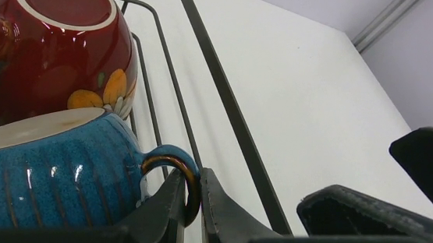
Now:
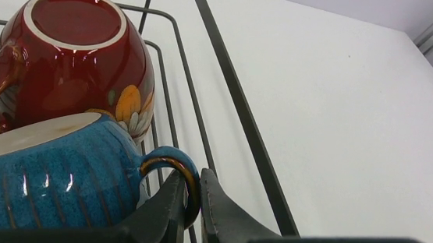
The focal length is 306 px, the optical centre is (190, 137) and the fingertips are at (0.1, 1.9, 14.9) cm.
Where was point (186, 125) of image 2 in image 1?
[165, 110]
